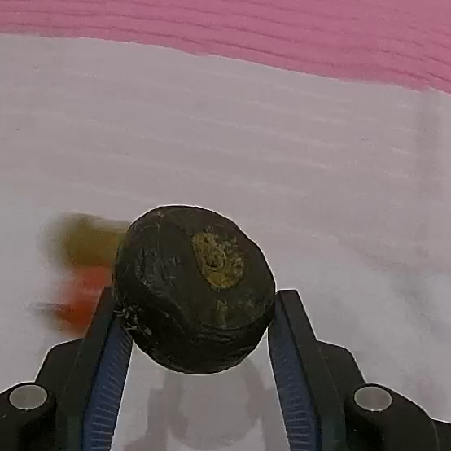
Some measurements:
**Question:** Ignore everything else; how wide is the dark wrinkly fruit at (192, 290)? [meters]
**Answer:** 0.040 m

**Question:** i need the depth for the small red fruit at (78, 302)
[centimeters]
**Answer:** 17.6 cm

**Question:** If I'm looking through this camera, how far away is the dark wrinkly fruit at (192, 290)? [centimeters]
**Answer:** 10.6 cm

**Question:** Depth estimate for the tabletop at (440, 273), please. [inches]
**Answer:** 7.8 in

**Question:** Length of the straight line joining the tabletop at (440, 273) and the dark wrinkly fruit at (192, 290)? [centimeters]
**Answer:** 14.2 cm

